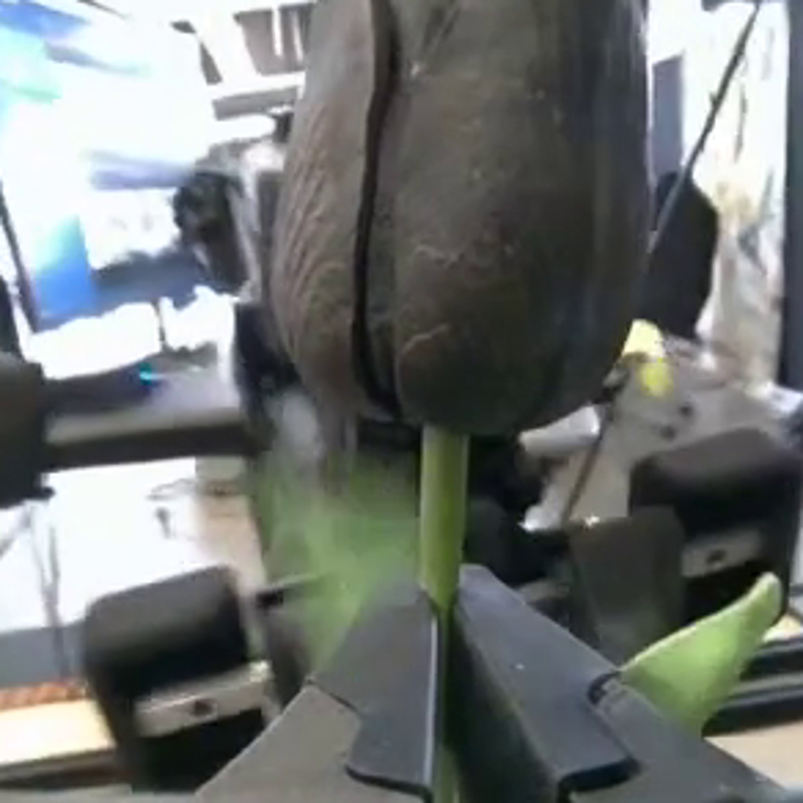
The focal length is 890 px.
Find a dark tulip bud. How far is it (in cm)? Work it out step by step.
Pixel: (463, 229)
Edge pixels: (281, 200), (647, 200)
Span in pixels = 647 − 281 = 366 px
Real span ≈ 3.9 cm
Depth = focal length × real span ÷ span in pixels = 890 × 3.9 ÷ 366 = 9.5 cm
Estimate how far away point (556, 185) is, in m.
0.09
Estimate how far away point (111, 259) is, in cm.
119.0
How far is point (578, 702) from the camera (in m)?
0.07
